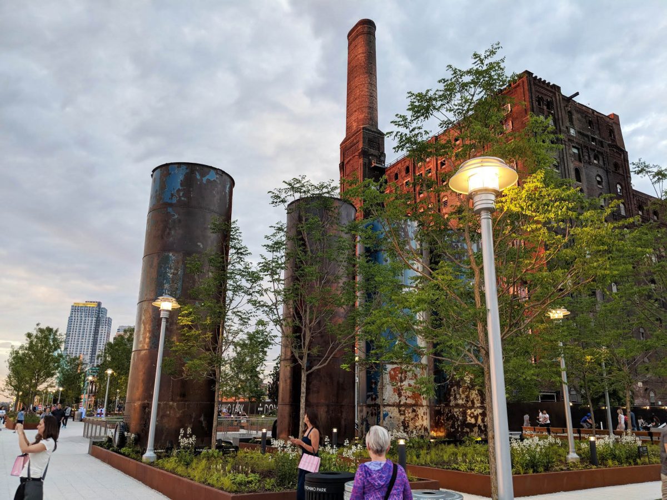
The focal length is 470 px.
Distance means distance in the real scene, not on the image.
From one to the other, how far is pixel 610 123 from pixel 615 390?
3766 cm

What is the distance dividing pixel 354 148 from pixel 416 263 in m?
48.7

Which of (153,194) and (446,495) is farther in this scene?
(153,194)

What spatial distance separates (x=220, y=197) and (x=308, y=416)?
15834 mm

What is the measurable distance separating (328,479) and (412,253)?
6.77 m

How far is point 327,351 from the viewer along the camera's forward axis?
72.2 feet

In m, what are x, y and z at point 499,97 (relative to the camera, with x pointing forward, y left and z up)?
(12.29, -4.32, 3.96)

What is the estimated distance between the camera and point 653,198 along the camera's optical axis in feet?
212

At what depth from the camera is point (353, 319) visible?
68.3ft

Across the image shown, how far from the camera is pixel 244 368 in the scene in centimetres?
1781

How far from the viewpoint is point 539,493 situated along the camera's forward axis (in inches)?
468

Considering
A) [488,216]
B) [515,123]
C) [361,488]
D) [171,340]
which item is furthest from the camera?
[515,123]

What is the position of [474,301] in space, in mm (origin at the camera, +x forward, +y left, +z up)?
(11914, -3560, -1308)

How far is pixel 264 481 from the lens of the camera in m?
10.2

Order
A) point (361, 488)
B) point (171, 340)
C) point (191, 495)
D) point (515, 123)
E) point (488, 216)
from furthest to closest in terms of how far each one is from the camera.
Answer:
point (515, 123), point (171, 340), point (191, 495), point (488, 216), point (361, 488)

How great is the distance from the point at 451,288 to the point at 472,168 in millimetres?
5320

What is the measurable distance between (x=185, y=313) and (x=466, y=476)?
11681 millimetres

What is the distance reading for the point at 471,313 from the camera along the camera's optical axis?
10.1 metres

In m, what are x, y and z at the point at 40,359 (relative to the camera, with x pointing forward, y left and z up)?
(44.97, 27.85, -10.37)

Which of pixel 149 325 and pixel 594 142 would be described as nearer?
pixel 149 325

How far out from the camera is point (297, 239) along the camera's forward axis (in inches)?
854

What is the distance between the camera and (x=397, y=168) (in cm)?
6975

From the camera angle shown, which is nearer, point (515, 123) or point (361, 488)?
point (361, 488)
